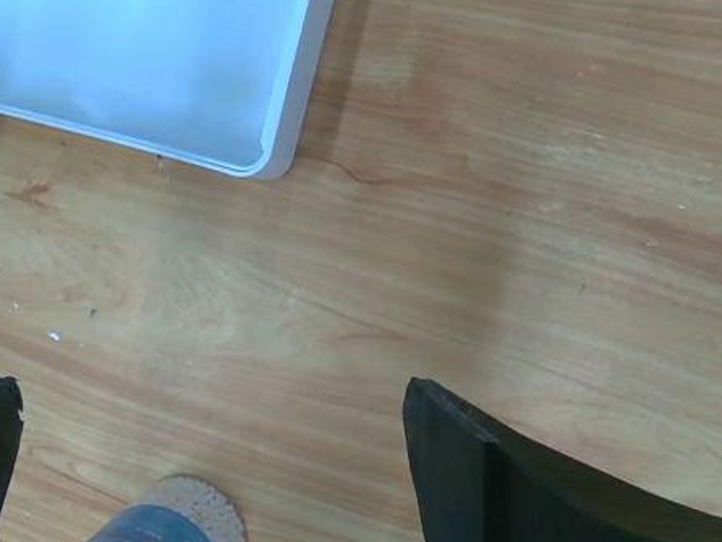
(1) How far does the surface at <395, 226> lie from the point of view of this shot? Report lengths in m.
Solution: About 0.306 meters
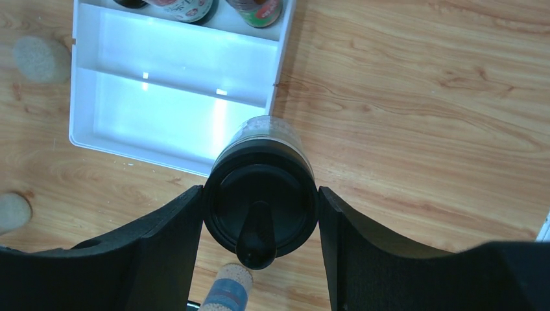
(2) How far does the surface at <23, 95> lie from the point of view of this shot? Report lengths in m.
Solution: About 0.427 meters
